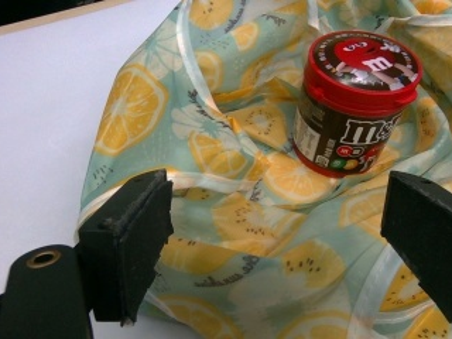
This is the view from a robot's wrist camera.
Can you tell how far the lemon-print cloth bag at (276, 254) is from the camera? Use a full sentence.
Judging by eye, the lemon-print cloth bag at (276, 254) is 110mm from the camera.
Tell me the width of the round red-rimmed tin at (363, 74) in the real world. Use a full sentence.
The round red-rimmed tin at (363, 74) is approximately 56mm in width.
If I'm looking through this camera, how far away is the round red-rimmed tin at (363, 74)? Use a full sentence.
The z-distance from the camera to the round red-rimmed tin at (363, 74) is 163mm.
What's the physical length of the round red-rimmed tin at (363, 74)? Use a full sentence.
The overall length of the round red-rimmed tin at (363, 74) works out to 93mm.
